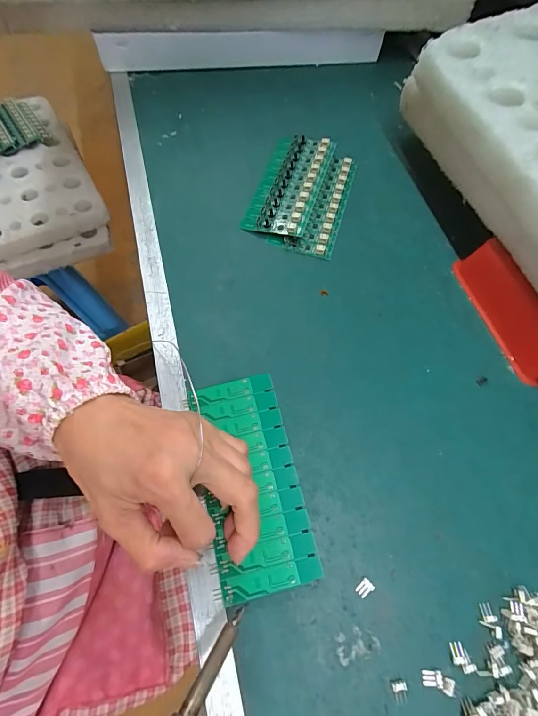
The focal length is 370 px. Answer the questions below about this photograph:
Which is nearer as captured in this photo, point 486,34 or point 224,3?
point 486,34

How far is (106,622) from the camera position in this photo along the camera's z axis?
1.078 ft

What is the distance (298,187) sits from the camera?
368 mm

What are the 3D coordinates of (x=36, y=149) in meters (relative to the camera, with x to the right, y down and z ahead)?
(-0.399, -0.358, 0.632)

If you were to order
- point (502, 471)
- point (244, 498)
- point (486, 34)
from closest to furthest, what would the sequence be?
point (244, 498) → point (502, 471) → point (486, 34)

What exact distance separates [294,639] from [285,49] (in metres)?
0.588

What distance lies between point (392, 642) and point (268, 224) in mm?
335

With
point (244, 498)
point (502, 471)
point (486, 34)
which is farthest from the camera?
point (486, 34)

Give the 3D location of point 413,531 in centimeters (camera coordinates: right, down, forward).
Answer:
(9.8, 11.8, 25.0)

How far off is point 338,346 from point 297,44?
394mm

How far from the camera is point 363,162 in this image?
407 millimetres

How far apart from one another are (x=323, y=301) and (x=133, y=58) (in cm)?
37.1

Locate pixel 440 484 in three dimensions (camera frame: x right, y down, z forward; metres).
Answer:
(0.122, 0.090, 0.263)

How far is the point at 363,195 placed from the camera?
382 millimetres

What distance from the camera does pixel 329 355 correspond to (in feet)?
0.995

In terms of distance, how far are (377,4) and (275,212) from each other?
28.8 centimetres

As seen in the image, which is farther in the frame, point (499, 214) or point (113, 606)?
point (113, 606)

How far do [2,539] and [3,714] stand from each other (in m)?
0.158

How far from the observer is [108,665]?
32.7 centimetres

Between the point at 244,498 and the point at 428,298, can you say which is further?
the point at 428,298

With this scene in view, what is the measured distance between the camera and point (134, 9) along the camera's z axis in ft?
1.248

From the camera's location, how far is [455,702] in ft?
0.691

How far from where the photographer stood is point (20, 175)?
611 millimetres
